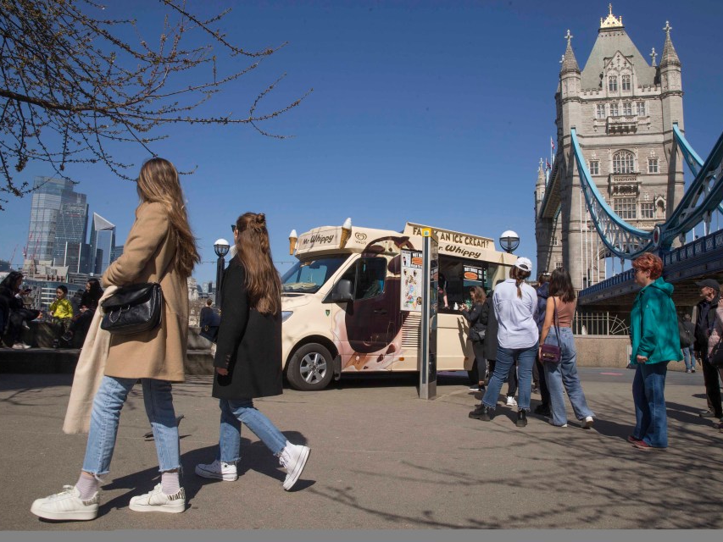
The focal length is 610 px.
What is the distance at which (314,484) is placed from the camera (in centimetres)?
396

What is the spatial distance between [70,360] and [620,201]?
79.7 meters

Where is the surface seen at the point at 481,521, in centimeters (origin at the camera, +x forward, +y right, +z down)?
(332, 66, 137)

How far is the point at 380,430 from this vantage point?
591 cm

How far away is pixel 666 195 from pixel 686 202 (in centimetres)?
3932

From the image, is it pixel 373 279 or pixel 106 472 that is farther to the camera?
pixel 373 279

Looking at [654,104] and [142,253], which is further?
[654,104]

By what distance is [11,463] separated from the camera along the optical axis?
13.7 ft

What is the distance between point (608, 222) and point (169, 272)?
2560 inches

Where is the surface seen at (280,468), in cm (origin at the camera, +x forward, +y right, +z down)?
(437, -58, 142)

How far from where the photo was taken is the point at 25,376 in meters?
9.29

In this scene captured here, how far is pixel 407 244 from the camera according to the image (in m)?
9.67

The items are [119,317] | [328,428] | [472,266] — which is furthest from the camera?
[472,266]

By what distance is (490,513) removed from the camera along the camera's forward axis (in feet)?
11.4

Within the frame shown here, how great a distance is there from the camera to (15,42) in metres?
6.60

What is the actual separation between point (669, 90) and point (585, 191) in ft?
67.2

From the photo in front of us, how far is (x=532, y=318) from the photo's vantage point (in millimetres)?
6545

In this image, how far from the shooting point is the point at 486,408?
6.68 m

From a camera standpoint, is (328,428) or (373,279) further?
(373,279)

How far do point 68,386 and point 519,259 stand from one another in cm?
614

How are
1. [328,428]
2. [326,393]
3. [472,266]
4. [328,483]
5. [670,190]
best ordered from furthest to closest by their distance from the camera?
1. [670,190]
2. [472,266]
3. [326,393]
4. [328,428]
5. [328,483]

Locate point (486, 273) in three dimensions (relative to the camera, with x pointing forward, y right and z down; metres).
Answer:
(10.92, 2.26, 0.05)

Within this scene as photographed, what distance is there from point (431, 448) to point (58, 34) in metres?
5.69
